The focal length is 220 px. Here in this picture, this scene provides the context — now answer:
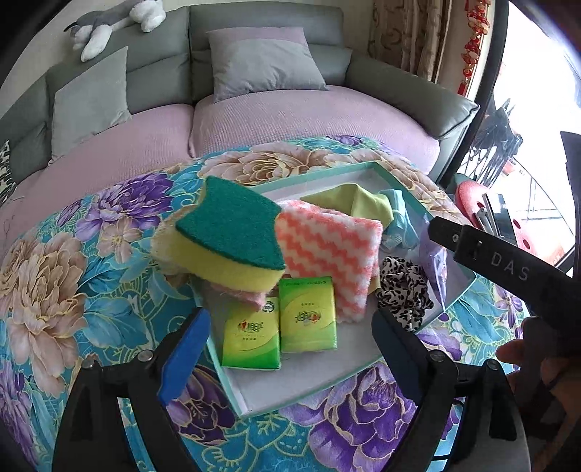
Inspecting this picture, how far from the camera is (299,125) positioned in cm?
46.5

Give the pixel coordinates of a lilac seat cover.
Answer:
(290, 116)

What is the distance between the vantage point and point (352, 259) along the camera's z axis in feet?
0.590

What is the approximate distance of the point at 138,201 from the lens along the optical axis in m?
0.289

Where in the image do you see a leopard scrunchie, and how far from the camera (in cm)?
(403, 290), 18.8 cm

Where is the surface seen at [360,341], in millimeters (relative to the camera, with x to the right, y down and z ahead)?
(67, 87, 192)

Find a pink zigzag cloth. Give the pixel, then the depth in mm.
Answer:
(326,247), 189 mm

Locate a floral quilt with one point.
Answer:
(90, 290)

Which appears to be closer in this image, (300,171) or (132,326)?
(132,326)

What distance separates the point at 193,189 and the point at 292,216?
187mm

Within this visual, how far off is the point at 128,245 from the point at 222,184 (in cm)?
17.7

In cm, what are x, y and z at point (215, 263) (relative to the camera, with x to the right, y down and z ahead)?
(-4.4, 0.8, 12.7)

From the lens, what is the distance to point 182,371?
7.6 centimetres

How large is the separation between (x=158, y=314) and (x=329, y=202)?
0.773 feet

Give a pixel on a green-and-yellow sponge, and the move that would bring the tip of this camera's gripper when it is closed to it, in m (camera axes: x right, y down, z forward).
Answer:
(232, 232), offset (-0.036, -0.046, 0.008)

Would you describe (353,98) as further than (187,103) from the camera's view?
No

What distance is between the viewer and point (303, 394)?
0.536ft

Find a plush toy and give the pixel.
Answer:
(108,25)

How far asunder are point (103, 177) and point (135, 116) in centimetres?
41.0

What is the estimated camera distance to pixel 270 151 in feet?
1.232

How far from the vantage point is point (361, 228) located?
0.573ft

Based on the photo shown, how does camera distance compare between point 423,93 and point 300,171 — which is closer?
point 300,171

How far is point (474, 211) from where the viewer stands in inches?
12.56
